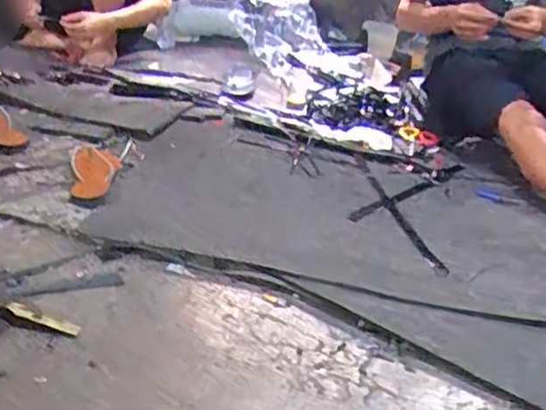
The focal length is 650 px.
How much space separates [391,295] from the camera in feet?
3.546

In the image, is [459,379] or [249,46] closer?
[459,379]

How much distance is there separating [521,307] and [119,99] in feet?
3.440

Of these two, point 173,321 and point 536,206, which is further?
point 536,206

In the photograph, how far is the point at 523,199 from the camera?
1.511m

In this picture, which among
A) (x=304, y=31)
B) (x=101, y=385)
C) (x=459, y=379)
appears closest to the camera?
(x=101, y=385)

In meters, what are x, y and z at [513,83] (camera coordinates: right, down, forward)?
(0.688, -0.350, 1.898)

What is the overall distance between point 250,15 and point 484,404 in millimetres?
1428

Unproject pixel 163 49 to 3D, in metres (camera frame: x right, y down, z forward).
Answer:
(-0.358, -0.510, 2.120)

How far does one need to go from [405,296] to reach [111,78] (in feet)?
3.374

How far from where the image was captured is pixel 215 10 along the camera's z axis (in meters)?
2.125

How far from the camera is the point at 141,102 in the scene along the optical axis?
1.585 meters

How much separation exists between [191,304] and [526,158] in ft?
3.046

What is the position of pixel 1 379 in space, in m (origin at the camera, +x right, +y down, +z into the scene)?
(-0.353, 0.227, 0.829)

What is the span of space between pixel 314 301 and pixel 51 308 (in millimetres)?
410

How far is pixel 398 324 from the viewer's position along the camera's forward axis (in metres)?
1.019

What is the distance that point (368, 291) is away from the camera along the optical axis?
1.074m

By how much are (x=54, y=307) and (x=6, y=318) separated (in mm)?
71

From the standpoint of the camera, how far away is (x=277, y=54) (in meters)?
2.011

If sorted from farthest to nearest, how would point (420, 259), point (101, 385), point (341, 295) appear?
point (420, 259)
point (341, 295)
point (101, 385)

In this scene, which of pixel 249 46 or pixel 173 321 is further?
pixel 249 46

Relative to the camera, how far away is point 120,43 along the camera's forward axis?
1882 millimetres

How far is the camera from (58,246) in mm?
1103
